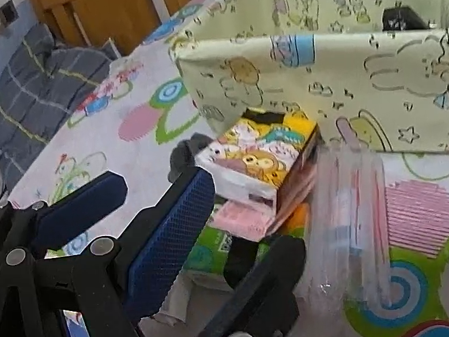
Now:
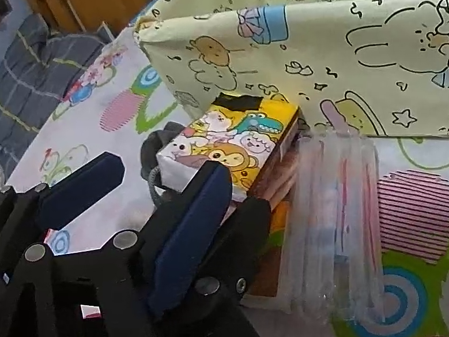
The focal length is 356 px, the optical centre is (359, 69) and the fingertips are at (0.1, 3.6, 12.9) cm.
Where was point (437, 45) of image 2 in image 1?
[439, 72]
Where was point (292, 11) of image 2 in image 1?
[319, 40]
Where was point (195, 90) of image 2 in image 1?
[222, 105]
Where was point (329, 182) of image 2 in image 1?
[344, 188]
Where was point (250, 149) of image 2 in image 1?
[278, 155]
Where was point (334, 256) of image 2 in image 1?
[349, 248]
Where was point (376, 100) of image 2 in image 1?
[385, 119]
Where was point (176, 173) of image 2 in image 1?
[215, 174]
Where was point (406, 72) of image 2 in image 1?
[412, 95]
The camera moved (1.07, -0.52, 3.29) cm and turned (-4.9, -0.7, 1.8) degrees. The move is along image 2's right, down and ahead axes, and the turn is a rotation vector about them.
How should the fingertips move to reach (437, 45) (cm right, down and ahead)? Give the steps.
Match in image 1: (439, 72)
Lens distortion: small
Corrected for the turn = (439, 72) rotated by (4.9, 0.7, -1.8) degrees = (443, 39)
Shift in x = 443 - 437 = 6 px, too small to triangulate
Depth by eye: about 15.9 cm
Right of the camera = (x - centre x) * depth / focal length = (437 - 359) * 15.9 / 356 = 3.5 cm
Down from the camera = (y - centre y) * depth / focal length = (45 - 69) * 15.9 / 356 = -1.1 cm
From the fingertips = (right, down, depth) - fingertips = (3.5, -1.1, 15.9) - (0.1, 3.6, 12.9) = (3.4, -4.7, 3.0) cm
Between the fingers? no
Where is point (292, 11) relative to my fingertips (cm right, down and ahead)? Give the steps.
Match in image 1: (319, 40)
Lens distortion: small
Corrected for the turn = (319, 40) rotated by (4.9, 0.7, -1.8) degrees = (322, 10)
Shift in x = 322 - 292 = 30 px
Pixels from centre = 322 - 359 = -37 px
Depth = (focal length * move right - pixels from centre * move ahead) / shift = (356 * 1.07 - (-37) * 3.29) / 30 = (380.92 - (-121.73)) / 30 = 502.65 / 30 = 16.8 cm
Right of the camera = (x - centre x) * depth / focal length = (292 - 359) * 16.8 / 356 = -3.2 cm
Down from the camera = (y - centre y) * depth / focal length = (11 - 69) * 16.8 / 356 = -2.7 cm
From the fingertips = (right, down, depth) - fingertips = (-3.2, -2.7, 16.8) - (0.1, 3.6, 12.9) = (-3.3, -6.3, 3.9) cm
Between the fingers? no
